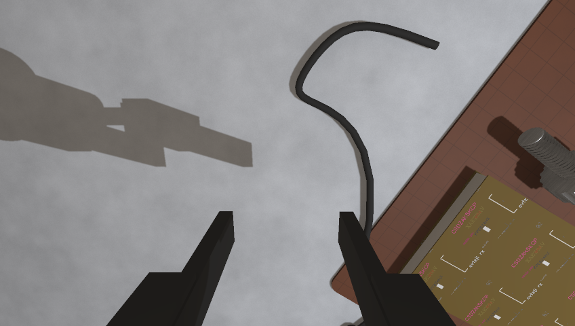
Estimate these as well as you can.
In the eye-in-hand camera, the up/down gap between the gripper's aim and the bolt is 3 cm up.
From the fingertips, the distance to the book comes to 23 cm.
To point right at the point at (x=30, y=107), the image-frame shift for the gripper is up.
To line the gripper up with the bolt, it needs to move 23 cm right.
